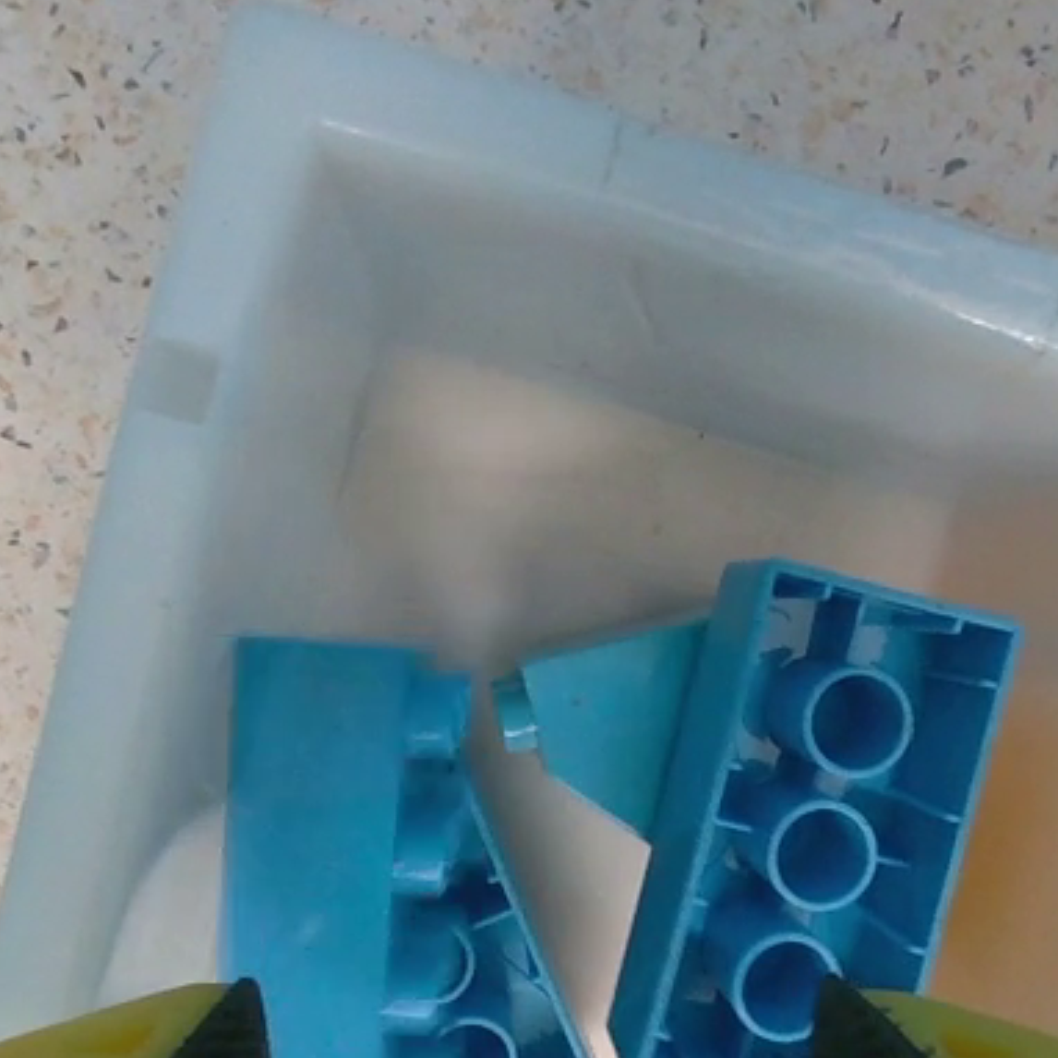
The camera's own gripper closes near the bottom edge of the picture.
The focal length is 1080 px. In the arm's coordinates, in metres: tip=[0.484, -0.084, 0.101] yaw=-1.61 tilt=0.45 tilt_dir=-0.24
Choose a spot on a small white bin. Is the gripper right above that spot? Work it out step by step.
Small white bin: pixel (195, 649)
Spot straight below the gripper: (502, 874)
Gap right in the picture ≈ -0.033 m
Gap up in the picture ≈ 0.034 m
Picture right, in the arm's axes = (cos(yaw), sin(yaw)) = (cos(-1.61), sin(-1.61)) = (-0.039, -0.999)
Picture up, in the arm's axes = (-sin(yaw), cos(yaw)) = (0.999, -0.039)
Move = gap right × picture right + gap up × picture up = -0.033 × (-0.039, -0.999) + 0.034 × (0.999, -0.039) = (0.035, 0.032) m
Target = tip + move = (0.484, -0.084) + (0.035, 0.032) = (0.519, -0.052) m
Distance to move = √(0.035² + 0.032²) = 0.047 m
Lined up (within 0.02 m)? 0.047 ≥ 0.02, so no
